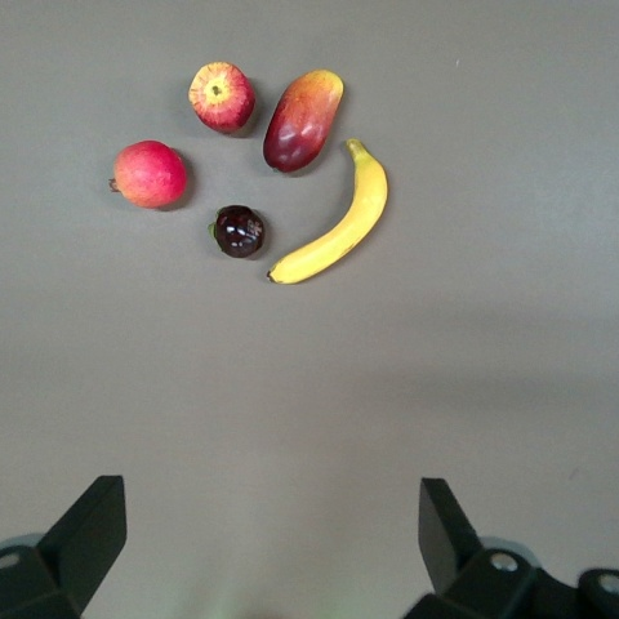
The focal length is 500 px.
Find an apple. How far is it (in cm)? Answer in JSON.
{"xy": [223, 97], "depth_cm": 53.6}
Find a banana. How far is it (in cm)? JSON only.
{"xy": [315, 257], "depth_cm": 57.9}
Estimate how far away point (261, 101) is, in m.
0.594
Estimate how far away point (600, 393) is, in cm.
62.1
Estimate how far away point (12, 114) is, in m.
0.611
